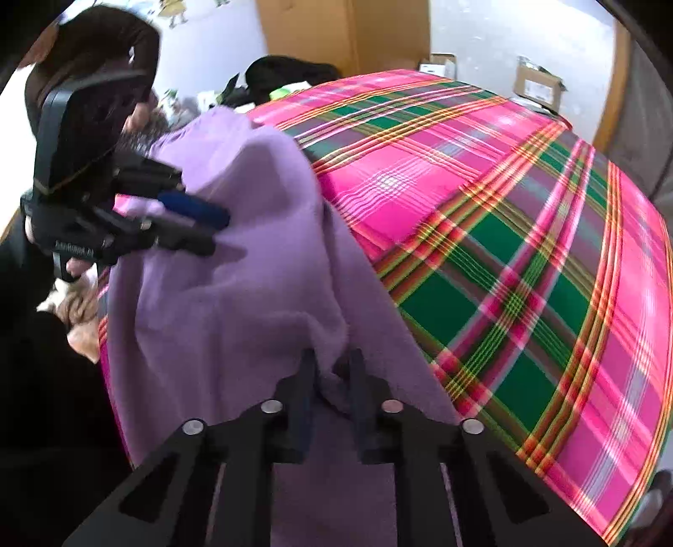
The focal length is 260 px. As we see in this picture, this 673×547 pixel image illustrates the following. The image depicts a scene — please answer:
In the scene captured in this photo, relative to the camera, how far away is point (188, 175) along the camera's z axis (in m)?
0.252

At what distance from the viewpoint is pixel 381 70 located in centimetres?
89.1

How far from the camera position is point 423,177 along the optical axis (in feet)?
0.683

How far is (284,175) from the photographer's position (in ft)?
0.622

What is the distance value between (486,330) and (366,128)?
10.51 inches

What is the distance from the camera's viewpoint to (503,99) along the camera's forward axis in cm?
35.1

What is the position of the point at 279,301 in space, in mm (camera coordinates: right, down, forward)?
(-31, 6, 140)

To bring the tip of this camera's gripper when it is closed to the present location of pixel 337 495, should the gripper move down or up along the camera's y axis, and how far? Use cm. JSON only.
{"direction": "down", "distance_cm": 5.9}

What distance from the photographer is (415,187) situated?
0.199m

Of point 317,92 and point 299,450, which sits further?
point 317,92

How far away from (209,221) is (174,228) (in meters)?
0.041

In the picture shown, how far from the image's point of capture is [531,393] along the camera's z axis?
11.0 cm

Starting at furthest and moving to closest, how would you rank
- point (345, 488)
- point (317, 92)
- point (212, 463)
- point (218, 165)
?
1. point (317, 92)
2. point (218, 165)
3. point (345, 488)
4. point (212, 463)

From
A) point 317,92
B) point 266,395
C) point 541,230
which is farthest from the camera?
point 317,92

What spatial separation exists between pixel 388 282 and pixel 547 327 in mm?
113

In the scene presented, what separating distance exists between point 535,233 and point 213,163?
1.084 feet

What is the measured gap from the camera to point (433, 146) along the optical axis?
0.238 meters

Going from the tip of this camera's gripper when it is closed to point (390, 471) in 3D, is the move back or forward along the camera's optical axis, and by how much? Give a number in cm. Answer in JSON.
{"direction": "back", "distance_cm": 3.3}

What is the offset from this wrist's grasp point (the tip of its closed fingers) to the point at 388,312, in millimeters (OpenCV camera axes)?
(27, -24, 10)

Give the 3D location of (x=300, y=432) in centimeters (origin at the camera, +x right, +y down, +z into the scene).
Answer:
(-1.1, 4.4, 7.1)

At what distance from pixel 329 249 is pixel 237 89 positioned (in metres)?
0.849

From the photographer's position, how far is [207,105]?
1.006 metres

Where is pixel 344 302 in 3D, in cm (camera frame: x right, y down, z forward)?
(0.5, 0.7, 14.5)

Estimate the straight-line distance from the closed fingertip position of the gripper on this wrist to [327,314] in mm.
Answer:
24

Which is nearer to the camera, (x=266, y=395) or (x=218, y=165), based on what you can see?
(x=266, y=395)

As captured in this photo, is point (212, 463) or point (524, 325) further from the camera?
point (524, 325)

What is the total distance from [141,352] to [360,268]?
6.28 inches
